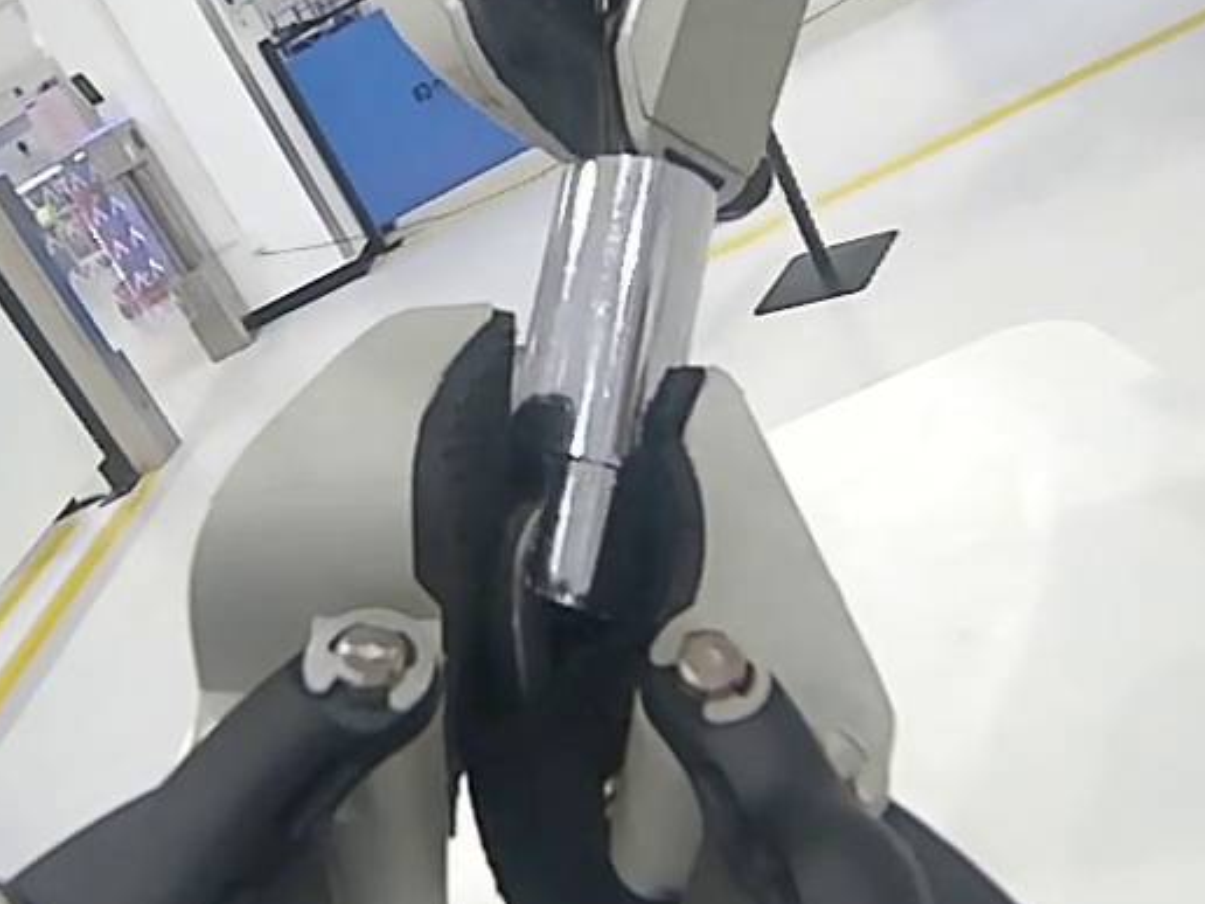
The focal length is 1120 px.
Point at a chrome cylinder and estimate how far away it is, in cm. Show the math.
Position in the image: (608, 330)
Opposite edges: (520, 359), (652, 392)
Span in the image = √((652 − 520)² + (392 − 359)²) = 136 px
True span ≈ 1.5 cm
Distance = focal length × true span ÷ span in the image = 1120 × 1.5 ÷ 136 = 12.4 cm
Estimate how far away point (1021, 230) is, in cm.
231.3
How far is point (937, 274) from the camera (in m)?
2.34
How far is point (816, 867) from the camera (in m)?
0.07
